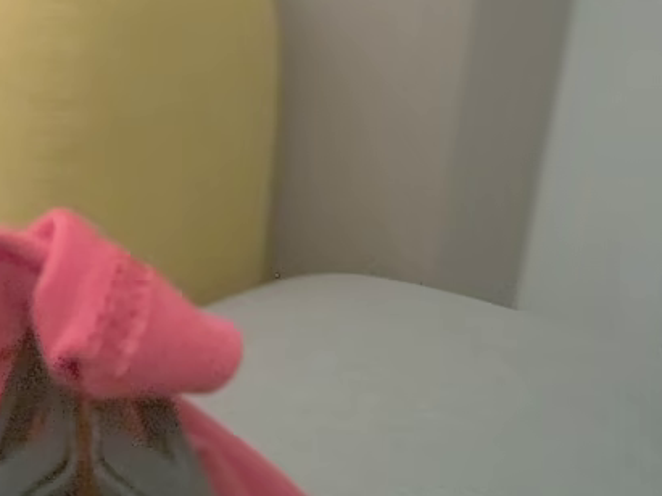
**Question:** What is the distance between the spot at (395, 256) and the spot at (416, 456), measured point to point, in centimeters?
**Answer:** approximately 37.4 centimeters

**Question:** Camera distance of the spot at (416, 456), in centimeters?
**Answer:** approximately 43.5 centimeters

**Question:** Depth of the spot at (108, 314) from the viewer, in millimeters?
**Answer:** approximately 85 millimeters

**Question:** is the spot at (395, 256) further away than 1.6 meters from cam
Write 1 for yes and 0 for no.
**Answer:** 0

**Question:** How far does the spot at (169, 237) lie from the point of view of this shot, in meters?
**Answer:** approximately 0.668 meters

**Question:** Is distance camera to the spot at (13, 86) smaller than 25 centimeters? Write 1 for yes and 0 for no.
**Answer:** 0

